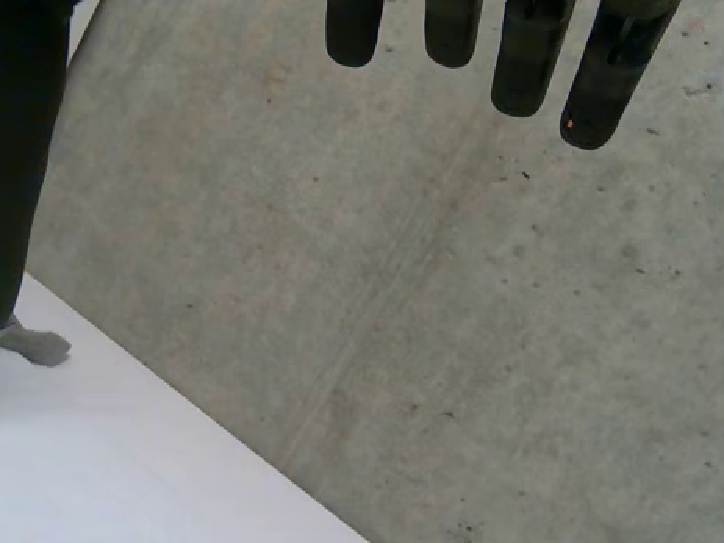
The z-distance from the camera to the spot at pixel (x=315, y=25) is 29.7in.
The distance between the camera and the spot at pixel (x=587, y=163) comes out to 25.1in.
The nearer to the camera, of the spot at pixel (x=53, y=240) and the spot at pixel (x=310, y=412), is the spot at pixel (x=310, y=412).
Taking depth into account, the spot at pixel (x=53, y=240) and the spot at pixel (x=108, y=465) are 18.0in apart.
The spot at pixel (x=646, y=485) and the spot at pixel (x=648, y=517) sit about 1.1in from each other.
